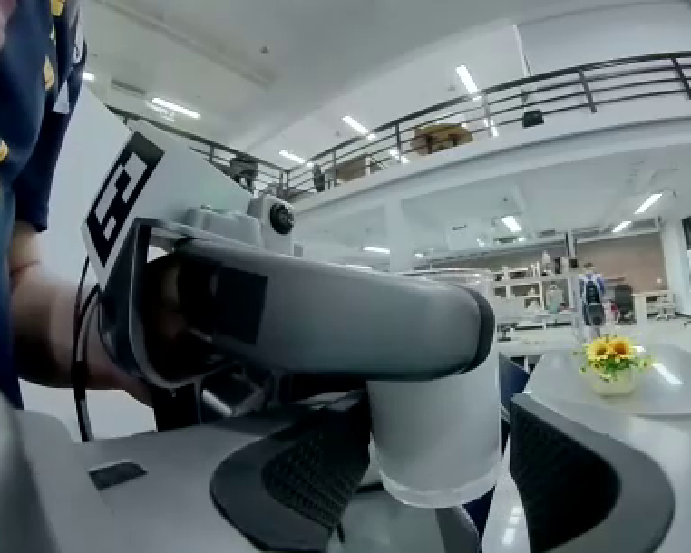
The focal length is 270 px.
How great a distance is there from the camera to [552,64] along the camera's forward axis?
91.62 inches

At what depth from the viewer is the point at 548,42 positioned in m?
2.303

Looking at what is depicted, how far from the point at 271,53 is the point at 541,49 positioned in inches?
184.67

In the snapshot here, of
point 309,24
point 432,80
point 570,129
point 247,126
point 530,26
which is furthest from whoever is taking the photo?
point 247,126

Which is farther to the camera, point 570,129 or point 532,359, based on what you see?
point 532,359

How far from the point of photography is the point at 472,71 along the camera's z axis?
4.286 metres

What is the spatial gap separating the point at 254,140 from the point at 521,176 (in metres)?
6.387

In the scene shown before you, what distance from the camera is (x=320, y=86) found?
15.836ft

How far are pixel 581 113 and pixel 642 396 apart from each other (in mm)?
3338

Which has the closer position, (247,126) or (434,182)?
(434,182)

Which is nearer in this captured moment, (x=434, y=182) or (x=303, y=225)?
(x=434, y=182)

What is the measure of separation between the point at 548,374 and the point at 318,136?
7868mm

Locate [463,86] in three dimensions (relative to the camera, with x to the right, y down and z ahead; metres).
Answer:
(2.298, -4.174, 4.739)

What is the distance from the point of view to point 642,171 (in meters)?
2.183

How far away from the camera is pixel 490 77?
4291 mm

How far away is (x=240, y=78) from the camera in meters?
5.126

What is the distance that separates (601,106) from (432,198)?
8.051 feet

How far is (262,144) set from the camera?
22.047 ft

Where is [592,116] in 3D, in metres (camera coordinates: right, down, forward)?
(2.418, -1.690, 1.772)

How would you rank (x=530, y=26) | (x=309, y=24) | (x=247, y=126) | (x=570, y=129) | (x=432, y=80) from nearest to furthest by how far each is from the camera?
(x=570, y=129) < (x=530, y=26) < (x=309, y=24) < (x=432, y=80) < (x=247, y=126)

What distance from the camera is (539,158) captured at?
226.3cm

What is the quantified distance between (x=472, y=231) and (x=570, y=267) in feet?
3.830

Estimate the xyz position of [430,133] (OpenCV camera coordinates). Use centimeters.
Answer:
(109.7, -202.1, 340.1)
